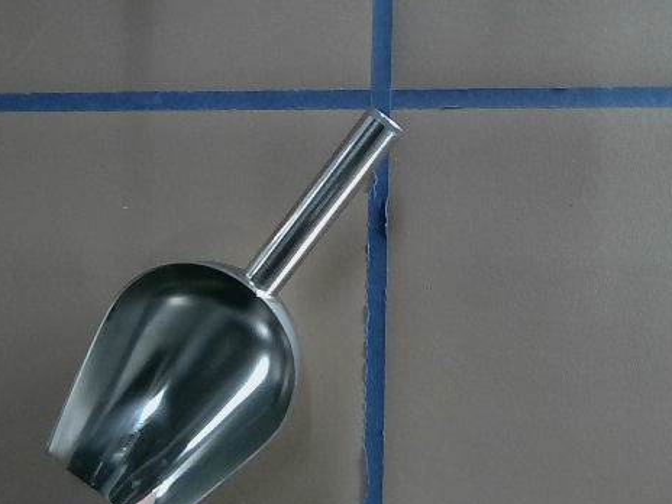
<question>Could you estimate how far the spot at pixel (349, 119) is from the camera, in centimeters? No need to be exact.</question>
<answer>35 cm</answer>
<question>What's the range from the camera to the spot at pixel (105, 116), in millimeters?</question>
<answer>360 mm</answer>
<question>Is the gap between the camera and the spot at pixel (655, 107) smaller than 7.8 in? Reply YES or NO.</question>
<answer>NO</answer>
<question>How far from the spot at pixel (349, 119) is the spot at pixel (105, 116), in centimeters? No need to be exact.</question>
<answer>13 cm</answer>
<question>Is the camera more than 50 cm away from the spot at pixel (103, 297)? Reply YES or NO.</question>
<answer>NO</answer>
